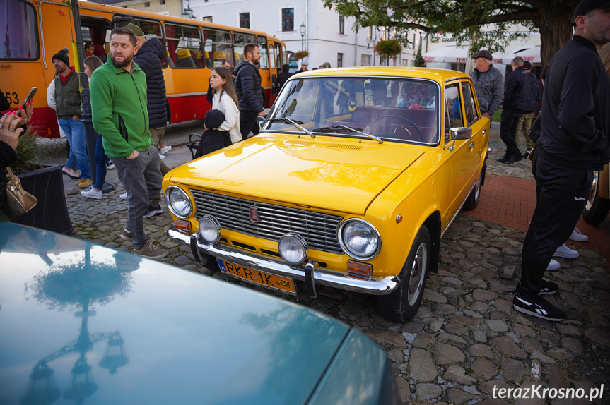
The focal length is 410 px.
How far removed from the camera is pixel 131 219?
3.87m

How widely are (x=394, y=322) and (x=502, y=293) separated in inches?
45.7

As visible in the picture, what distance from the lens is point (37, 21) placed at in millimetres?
7852

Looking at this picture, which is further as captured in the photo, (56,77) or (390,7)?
(390,7)

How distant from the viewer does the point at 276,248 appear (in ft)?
9.23

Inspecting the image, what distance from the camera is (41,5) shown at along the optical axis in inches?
310

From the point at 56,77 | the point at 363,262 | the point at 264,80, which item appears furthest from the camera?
the point at 264,80

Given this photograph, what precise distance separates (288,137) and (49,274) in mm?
2594

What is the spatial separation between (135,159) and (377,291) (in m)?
2.58

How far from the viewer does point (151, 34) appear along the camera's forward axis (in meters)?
10.6

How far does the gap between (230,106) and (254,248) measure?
8.49 feet

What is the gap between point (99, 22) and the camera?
9273 mm

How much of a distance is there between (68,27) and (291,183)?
818cm

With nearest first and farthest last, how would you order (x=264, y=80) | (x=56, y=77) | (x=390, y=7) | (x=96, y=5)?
(x=56, y=77)
(x=96, y=5)
(x=390, y=7)
(x=264, y=80)

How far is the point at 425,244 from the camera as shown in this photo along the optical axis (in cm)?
303

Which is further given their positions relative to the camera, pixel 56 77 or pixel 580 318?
pixel 56 77

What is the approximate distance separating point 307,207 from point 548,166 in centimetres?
176

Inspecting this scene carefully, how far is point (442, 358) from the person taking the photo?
105 inches

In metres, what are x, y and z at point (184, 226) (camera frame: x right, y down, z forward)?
(-0.96, 0.19, 3.24)

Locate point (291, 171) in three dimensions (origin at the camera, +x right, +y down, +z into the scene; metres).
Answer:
(-0.10, -0.23, 2.94)

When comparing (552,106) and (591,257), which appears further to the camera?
(591,257)

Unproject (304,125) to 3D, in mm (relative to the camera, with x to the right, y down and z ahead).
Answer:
(-7, -737, 3871)

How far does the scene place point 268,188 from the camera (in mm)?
2723
